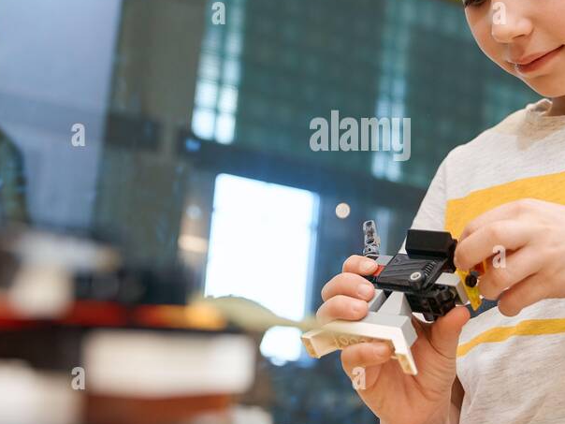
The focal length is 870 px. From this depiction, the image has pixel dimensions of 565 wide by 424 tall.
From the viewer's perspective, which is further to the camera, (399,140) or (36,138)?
(399,140)

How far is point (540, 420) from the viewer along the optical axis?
0.73 m

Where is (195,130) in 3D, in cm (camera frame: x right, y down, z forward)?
(-19, -17, 187)

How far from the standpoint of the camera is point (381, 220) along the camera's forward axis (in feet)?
6.71

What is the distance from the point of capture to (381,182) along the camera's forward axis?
2.04m

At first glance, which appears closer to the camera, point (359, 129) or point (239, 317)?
point (239, 317)

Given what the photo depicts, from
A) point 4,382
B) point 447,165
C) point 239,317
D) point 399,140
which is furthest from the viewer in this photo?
point 399,140

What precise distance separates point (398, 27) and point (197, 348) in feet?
6.29

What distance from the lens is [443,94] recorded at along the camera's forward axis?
2173 millimetres

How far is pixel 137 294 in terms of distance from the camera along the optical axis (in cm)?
29

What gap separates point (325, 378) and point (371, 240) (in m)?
1.37

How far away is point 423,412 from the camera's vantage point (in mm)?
759

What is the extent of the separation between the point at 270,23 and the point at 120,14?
33 centimetres

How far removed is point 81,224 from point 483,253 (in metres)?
1.29

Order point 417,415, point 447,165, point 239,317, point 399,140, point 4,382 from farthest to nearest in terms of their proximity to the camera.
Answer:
point 399,140 > point 447,165 > point 417,415 > point 239,317 > point 4,382

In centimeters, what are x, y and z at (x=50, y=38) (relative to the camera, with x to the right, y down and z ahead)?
(-47, -35, 178)

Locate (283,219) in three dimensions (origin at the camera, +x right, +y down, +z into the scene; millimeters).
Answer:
(5, 16, 1930)

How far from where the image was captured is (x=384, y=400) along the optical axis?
2.48 feet

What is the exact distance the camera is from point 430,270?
0.51 meters

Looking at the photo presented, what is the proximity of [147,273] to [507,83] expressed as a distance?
2093 millimetres

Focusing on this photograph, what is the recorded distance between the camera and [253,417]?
0.97 ft

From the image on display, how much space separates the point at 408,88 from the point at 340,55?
0.68ft

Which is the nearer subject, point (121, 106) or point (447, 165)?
point (447, 165)
